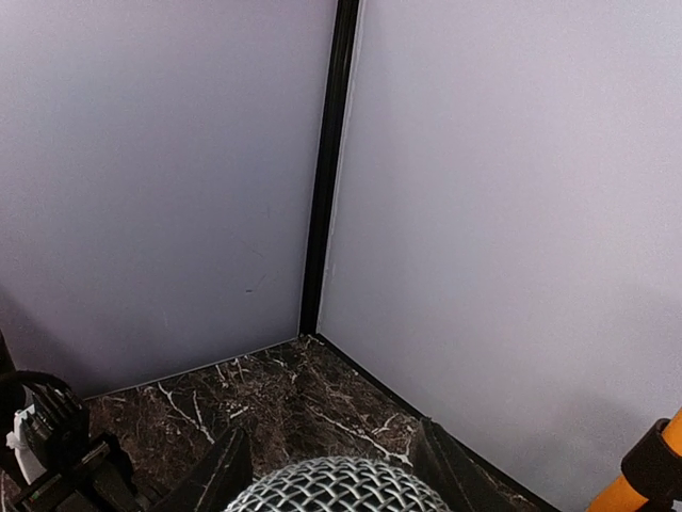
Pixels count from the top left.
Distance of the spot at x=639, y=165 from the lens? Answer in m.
Around 0.304 m.
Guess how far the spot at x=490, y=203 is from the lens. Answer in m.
Roughly 0.471 m.
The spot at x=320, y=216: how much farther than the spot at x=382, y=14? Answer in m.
Looks like 0.191 m.
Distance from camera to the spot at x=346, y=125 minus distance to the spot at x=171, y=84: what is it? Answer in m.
The spot at x=346, y=125 sits 0.190 m further back.
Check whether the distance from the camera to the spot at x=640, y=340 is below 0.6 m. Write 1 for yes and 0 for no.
1
